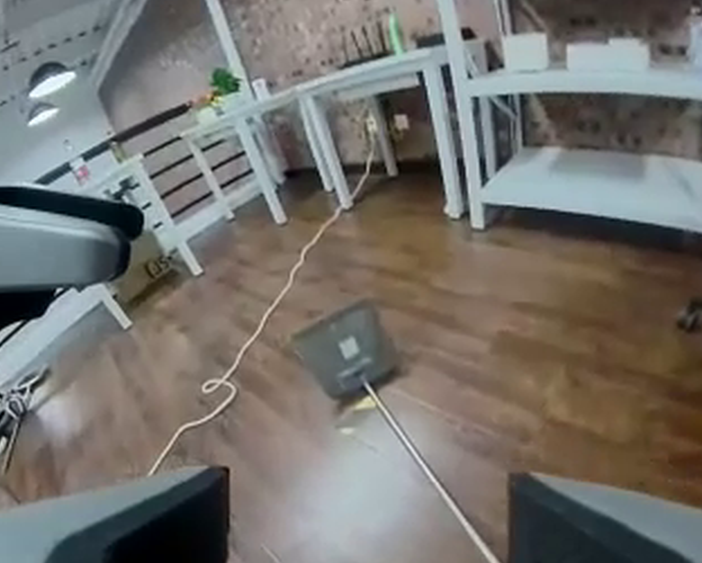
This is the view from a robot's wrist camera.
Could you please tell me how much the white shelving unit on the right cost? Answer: I can't tell what the shelving unit cost from this photo.
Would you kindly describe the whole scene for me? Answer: This is an indoor room with a brown wood floor, white tables and a white shelving unit along a patterned wall. A grey dustpan-like object with a long metal handle rests on the floor, and a pale cable runs across the floor to an outlet on the wall. Lamps hang from the ceiling at the upper left, and dark and grey gripper parts show at the edges of the view.
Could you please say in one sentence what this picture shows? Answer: It shows a room with a wood floor, where a long-handled grey dustpan-like object lies near a pale cable, with white tables and shelves along the wall.
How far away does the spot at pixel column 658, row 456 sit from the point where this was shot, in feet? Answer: 1.7 feet.
